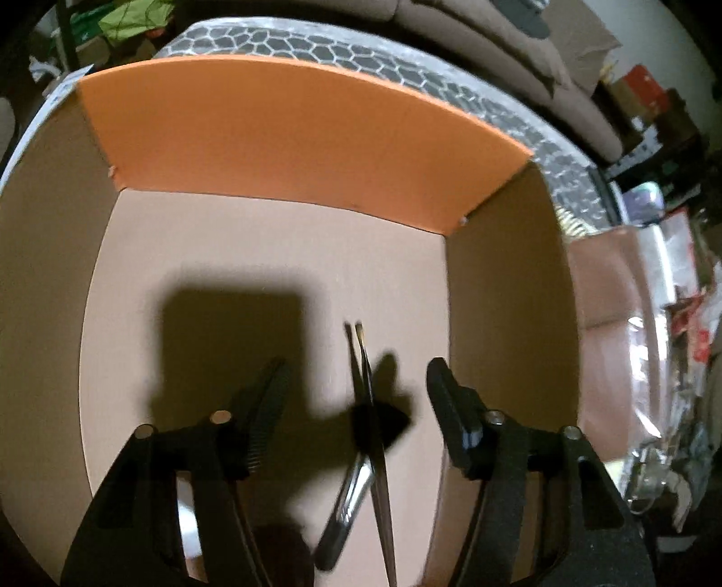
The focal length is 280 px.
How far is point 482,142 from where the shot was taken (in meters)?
0.108

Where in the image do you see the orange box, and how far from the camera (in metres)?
[289, 136], 0.113 metres

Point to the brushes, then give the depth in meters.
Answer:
[367, 429], 0.134 meters

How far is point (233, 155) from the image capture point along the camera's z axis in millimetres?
122

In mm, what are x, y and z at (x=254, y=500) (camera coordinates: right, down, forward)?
(-58, 115, 114)

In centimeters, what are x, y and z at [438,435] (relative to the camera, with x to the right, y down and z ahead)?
(5.1, 9.2, 15.6)

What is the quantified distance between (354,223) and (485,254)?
8.0 cm

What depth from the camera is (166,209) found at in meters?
0.136

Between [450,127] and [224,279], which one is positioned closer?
[450,127]

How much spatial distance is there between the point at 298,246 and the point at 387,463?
5.43 inches

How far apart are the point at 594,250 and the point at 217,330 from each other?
0.260 m

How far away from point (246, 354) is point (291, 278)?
48 mm

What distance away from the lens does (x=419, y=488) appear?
0.143 m

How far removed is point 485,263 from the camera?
0.144 meters

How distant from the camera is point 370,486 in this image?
12.7 centimetres

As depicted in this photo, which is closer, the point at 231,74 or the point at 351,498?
the point at 231,74

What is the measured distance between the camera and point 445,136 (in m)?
0.109

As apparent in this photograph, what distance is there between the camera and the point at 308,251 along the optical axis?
0.515 feet

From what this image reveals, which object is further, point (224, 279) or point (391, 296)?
point (391, 296)
